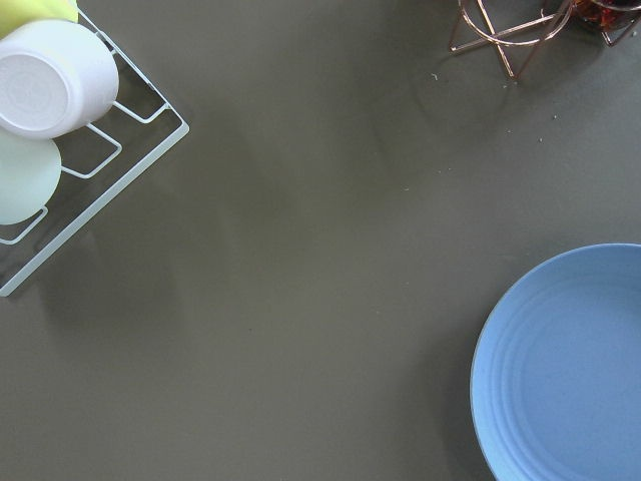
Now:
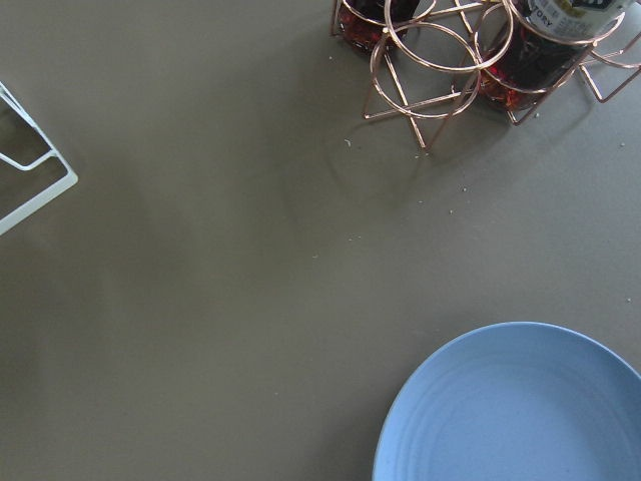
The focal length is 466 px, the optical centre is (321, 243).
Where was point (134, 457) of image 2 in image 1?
[258, 365]
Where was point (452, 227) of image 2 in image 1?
[542, 155]
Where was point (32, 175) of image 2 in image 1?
[152, 128]
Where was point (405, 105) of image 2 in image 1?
[492, 34]
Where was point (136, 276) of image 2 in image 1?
[248, 213]
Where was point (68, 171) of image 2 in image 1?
[182, 122]
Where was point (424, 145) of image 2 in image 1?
[512, 74]
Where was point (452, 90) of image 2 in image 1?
[541, 14]
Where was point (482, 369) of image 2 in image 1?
[572, 289]
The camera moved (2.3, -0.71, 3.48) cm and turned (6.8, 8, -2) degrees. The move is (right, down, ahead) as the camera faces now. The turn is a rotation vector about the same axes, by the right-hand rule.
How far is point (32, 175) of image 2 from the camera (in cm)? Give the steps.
Same point in image 1: (152, 128)
Lens distortion: small
Corrected for the turn = (152, 128) rotated by (-6.8, -8, 2) degrees = (82, 173)
Parallax in x = 82 - 32 = 50 px
Pixels from centre = 82 - 321 = -239 px
Depth = (focal length * move right - pixels from centre * move ahead) / parallax = (466 * 2.3 - (-239) * 3.48) / 50 = (1071.8 - (-831.72)) / 50 = 1903.52 / 50 = 38.1 cm
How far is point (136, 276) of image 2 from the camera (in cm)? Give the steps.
Same point in image 1: (248, 213)
Lens distortion: small
Corrected for the turn = (248, 213) rotated by (-6.8, -8, 2) degrees = (180, 265)
Parallax in x = 180 - 136 = 44 px
Pixels from centre = 180 - 321 = -141 px
Depth = (focal length * move right - pixels from centre * move ahead) / parallax = (466 * 2.3 - (-141) * 3.48) / 44 = (1071.8 - (-490.68)) / 44 = 1562.48 / 44 = 35.5 cm
